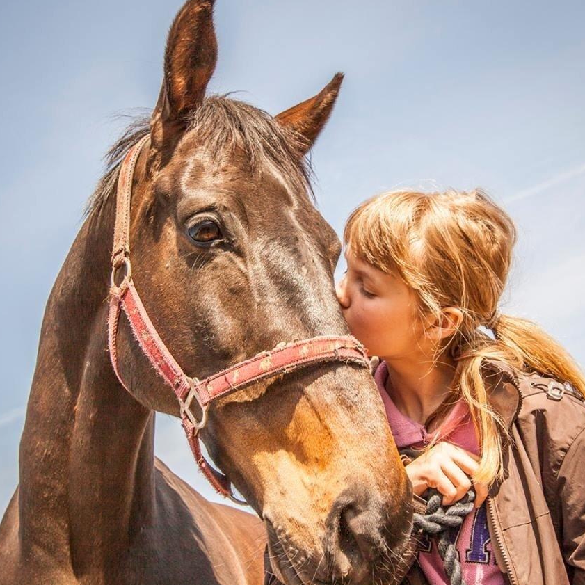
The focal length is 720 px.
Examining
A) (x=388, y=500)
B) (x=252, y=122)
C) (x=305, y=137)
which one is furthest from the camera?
(x=305, y=137)

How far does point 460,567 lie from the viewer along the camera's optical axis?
2.33 m

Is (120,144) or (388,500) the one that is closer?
(388,500)

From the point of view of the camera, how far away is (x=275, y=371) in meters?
2.15

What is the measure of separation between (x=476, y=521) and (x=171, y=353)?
3.87ft

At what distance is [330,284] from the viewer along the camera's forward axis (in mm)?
2331

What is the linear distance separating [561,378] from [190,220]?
4.90ft

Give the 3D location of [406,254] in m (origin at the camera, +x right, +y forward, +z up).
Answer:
(0.43, 2.69, 0.14)

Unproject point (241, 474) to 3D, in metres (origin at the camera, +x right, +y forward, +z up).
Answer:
(-0.16, 2.29, -0.58)

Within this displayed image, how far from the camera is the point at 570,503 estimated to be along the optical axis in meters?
2.28

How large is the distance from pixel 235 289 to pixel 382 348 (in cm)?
67

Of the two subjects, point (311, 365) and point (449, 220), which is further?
point (449, 220)

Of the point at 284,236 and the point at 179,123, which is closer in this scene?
the point at 284,236

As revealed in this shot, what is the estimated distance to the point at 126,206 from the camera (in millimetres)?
2748

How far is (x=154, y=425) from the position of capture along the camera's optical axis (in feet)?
10.6

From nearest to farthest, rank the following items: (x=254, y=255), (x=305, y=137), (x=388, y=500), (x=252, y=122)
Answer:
(x=388, y=500) → (x=254, y=255) → (x=252, y=122) → (x=305, y=137)

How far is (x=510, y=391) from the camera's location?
8.11ft

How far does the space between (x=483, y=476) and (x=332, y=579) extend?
2.12ft

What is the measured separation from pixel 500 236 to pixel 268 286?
112 centimetres

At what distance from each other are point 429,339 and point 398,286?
241 millimetres

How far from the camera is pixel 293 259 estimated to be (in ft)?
7.53

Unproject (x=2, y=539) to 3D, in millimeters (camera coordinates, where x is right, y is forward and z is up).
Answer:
(-1291, 3222, -1099)

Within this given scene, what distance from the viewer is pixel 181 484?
4021 mm
